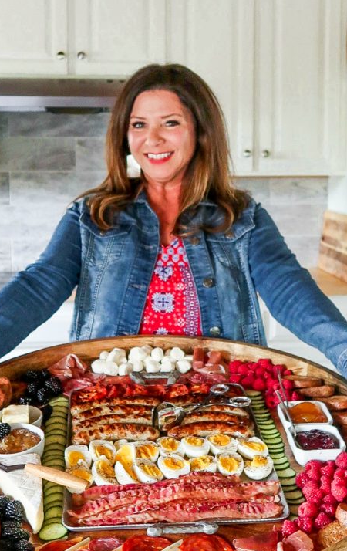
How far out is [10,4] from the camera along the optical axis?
3349 mm

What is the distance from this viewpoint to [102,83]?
332 cm

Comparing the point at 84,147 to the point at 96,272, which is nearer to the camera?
the point at 96,272

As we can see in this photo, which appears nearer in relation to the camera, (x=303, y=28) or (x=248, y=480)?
(x=248, y=480)

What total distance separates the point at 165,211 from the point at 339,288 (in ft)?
4.87

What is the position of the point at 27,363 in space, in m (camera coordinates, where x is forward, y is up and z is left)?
(1.81, -0.21, 0.34)

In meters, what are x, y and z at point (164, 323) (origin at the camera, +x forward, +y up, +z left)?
(2.13, -0.13, 0.02)

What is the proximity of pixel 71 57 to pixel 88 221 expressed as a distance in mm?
1530

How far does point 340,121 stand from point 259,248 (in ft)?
5.63

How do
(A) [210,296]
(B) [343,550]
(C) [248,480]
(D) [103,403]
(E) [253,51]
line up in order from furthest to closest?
(E) [253,51] → (A) [210,296] → (D) [103,403] → (C) [248,480] → (B) [343,550]

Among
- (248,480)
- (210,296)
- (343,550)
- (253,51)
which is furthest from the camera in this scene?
(253,51)

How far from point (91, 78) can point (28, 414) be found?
2223mm

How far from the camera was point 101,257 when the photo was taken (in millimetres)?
2149

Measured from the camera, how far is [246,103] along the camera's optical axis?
3529 mm

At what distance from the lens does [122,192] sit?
7.28 ft

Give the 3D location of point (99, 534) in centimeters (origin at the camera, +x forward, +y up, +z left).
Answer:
(117, -39, 11)

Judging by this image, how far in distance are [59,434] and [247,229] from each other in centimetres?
87

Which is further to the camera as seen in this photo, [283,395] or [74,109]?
[74,109]

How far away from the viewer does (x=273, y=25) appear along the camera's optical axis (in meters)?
3.52

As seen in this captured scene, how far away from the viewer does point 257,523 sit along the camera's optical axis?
1203 millimetres

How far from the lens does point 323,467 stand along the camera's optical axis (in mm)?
1327

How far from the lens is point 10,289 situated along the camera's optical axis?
1.92m

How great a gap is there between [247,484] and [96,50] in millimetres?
2568
